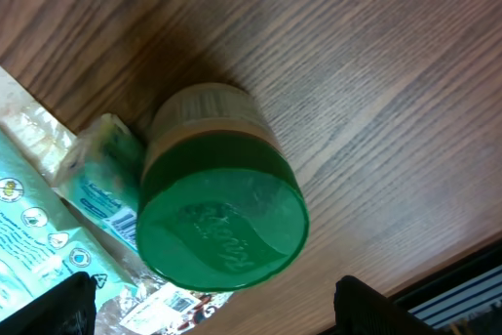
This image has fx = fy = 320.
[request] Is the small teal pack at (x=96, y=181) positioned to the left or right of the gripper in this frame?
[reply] Left, that's it.
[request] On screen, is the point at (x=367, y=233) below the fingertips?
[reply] No.
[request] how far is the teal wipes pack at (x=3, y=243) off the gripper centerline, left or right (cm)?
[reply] Something like 11.9 centimetres left.
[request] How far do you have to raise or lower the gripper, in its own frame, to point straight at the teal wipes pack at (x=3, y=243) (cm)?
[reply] Shift 3.4 centimetres down.
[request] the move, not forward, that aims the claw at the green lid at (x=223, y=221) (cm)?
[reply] 0.0 centimetres right and 0.8 centimetres up, roughly.
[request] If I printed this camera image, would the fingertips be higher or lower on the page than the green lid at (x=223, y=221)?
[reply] In the camera image, the fingertips appear lower than the green lid at (x=223, y=221).
